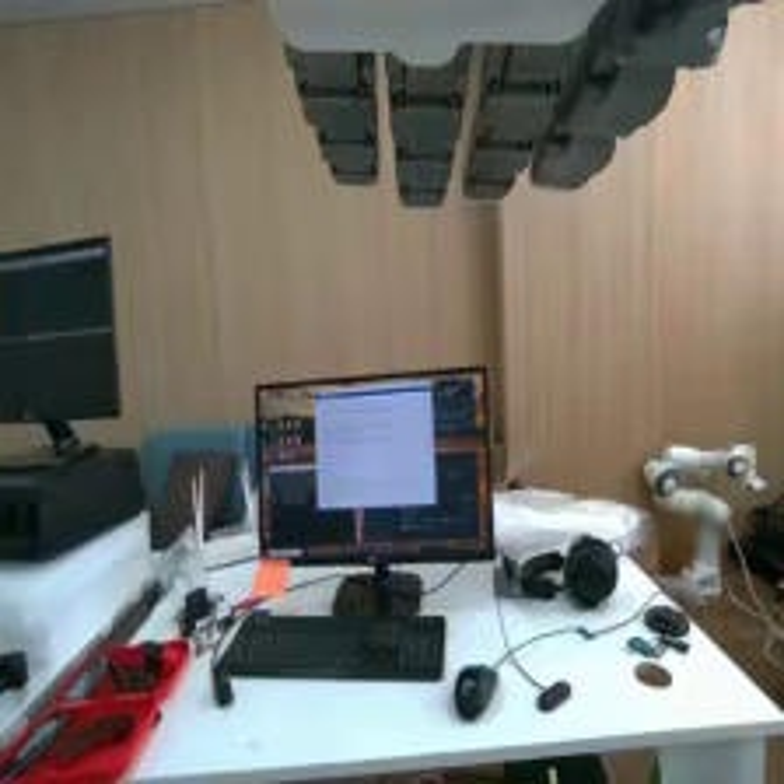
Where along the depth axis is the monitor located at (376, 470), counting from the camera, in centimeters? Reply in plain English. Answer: The z-distance from the camera to the monitor located at (376, 470) is 108.9 centimeters.
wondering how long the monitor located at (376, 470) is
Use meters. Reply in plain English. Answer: The estimated length of the monitor located at (376, 470) is 0.524 meters.
